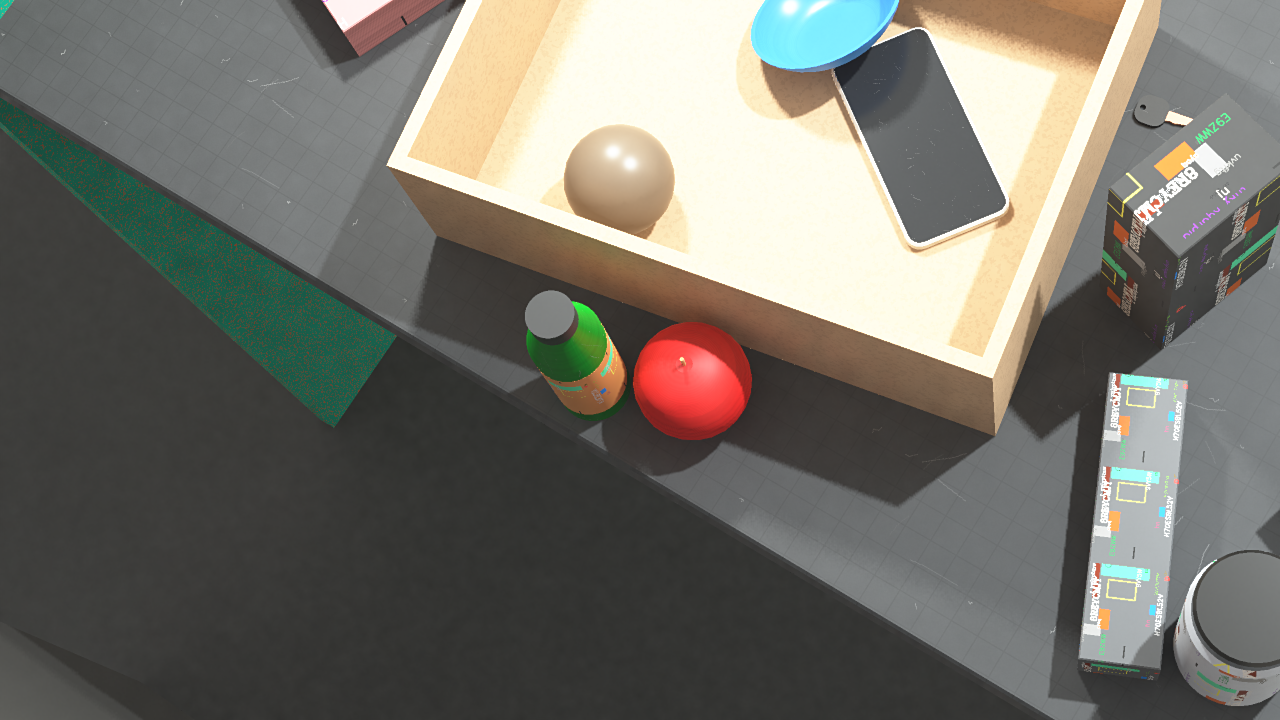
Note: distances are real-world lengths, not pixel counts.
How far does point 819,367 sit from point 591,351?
0.159m

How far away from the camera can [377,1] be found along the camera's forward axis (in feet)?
4.770

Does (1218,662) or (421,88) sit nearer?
(1218,662)

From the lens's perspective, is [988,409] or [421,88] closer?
[988,409]

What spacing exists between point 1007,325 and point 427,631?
1.201 meters

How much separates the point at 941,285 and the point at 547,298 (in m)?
0.271

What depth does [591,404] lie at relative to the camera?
1.339 meters

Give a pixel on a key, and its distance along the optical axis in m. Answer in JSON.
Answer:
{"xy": [1157, 113], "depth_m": 1.369}

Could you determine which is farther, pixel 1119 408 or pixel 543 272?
pixel 543 272

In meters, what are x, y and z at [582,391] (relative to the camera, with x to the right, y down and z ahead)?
(-0.036, 0.020, 1.313)

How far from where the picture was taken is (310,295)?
85.75 inches

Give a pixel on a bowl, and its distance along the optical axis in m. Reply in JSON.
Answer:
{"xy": [818, 31], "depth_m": 1.419}

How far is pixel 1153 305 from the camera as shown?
1271 millimetres

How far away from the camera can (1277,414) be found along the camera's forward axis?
51.09 inches

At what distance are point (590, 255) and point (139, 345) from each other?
4.151 feet

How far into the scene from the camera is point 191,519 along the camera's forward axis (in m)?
2.379

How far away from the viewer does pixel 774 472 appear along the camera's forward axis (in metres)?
1.341

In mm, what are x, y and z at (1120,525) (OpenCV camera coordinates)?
(285, 98, 1254)

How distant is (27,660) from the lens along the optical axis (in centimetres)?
184.6
